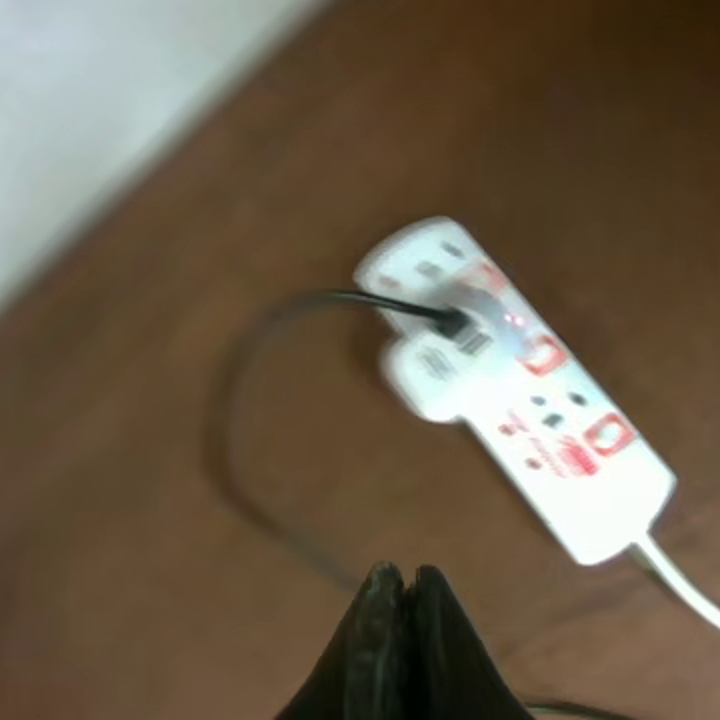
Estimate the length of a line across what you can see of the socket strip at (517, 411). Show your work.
Physical size ≈ 21.3 cm
Edges: (378, 249), (631, 543)
Size in pixels = √((631 - 378)² + (543 - 249)²) = 388 px
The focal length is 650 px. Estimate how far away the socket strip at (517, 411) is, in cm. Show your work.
Distance from the camera = focal length · physical size / size in pixels = 650 · 21.3 / 388 = 35.7 cm
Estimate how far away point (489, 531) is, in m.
0.370
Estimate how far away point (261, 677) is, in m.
0.389
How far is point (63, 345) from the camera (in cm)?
46.6
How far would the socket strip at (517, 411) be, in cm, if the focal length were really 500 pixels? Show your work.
Distance from the camera = focal length · physical size / size in pixels = 500 · 21.3 / 388 = 27.4 cm
